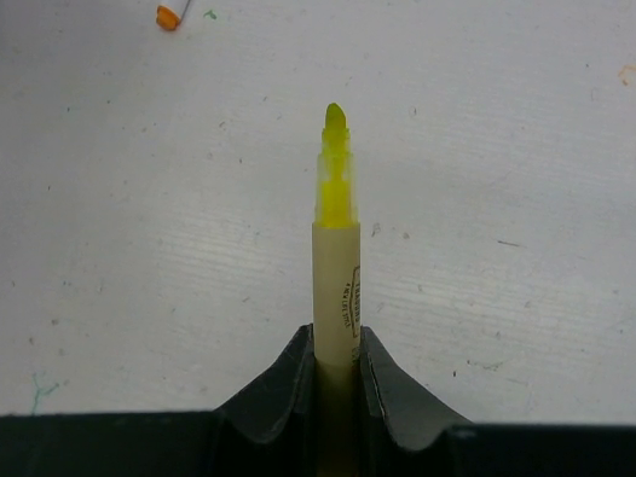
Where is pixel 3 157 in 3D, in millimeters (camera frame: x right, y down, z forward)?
(-177, -45, 277)

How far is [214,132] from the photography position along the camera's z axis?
0.260 meters

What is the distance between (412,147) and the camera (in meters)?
0.240

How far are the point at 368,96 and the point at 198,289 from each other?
0.132 meters

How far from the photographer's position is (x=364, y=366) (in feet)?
0.357

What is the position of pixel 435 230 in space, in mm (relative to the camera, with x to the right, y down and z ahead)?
(57, -4, 228)

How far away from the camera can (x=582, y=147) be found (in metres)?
0.227

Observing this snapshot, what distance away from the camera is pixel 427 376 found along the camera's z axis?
0.211m

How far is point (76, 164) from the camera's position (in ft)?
0.880

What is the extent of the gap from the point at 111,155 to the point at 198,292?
0.094m

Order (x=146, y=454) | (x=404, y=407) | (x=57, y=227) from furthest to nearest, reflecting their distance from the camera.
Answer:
(x=57, y=227), (x=404, y=407), (x=146, y=454)

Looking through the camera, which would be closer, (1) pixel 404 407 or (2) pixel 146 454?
(2) pixel 146 454

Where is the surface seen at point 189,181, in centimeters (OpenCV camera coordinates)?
(-6.7, -3.0, 25.5)

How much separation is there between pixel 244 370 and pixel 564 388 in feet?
0.478

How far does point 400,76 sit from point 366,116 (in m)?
0.028

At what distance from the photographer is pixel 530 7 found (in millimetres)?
250

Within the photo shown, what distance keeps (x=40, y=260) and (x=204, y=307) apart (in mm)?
96

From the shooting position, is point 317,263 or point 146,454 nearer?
point 146,454

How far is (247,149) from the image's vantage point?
254 mm

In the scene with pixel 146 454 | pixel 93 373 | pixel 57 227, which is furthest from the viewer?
pixel 57 227

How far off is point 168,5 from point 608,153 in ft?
0.810

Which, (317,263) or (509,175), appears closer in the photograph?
(317,263)

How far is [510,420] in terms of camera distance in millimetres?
201
